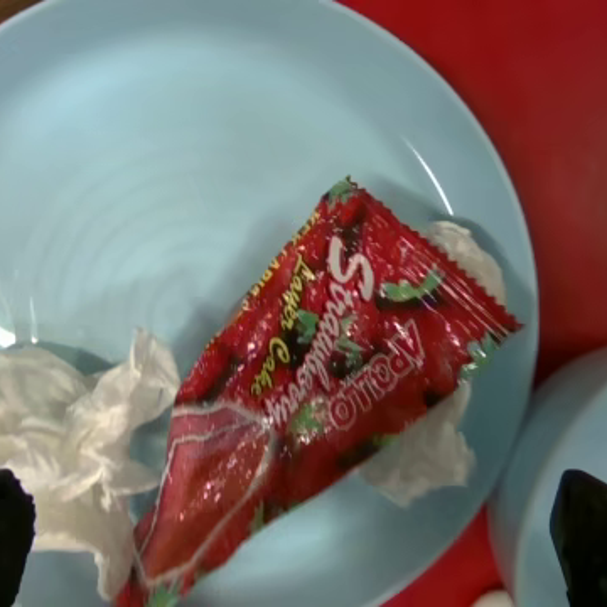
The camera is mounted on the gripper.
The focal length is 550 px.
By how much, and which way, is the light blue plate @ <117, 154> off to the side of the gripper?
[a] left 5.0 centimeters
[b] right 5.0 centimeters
a
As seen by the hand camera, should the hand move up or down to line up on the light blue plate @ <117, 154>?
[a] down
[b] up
b
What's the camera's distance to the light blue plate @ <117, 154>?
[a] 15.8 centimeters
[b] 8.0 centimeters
a
